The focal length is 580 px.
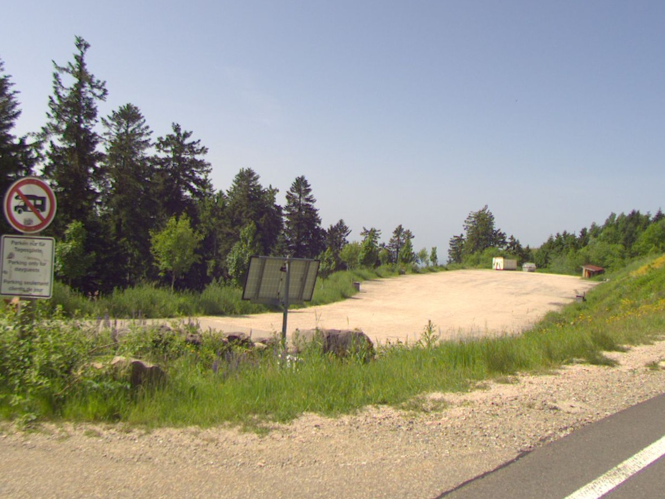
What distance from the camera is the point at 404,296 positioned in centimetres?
5613

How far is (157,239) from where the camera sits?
31.0m

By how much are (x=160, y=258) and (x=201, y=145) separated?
41.1 meters

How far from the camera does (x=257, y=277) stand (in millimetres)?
12837

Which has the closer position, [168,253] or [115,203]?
[168,253]

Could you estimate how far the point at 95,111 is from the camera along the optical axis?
50608mm

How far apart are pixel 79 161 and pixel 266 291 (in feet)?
137

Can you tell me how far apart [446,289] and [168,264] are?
42606 mm

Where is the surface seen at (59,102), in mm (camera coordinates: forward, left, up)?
(49010, 23911, 12338)

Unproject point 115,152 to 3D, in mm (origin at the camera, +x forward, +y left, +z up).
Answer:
(63717, 24460, 10549)

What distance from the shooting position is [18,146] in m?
39.8

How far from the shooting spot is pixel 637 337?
28.7 ft

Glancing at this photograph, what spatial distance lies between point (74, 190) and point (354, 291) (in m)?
27.1

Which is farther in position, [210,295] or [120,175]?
[120,175]

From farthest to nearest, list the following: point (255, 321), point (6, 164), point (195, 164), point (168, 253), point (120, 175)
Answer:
point (195, 164), point (120, 175), point (6, 164), point (168, 253), point (255, 321)

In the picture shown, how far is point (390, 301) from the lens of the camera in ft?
167

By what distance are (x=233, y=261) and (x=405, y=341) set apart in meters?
14.6

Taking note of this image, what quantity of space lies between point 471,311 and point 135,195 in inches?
1524

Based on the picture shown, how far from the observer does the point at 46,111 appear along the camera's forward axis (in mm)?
49208

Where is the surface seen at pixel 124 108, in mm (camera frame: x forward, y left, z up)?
(63013, 23261, 15119)

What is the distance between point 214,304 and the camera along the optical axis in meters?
32.0

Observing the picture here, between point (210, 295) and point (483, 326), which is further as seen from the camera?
point (483, 326)

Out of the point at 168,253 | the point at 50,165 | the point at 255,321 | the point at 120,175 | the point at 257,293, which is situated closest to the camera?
the point at 257,293
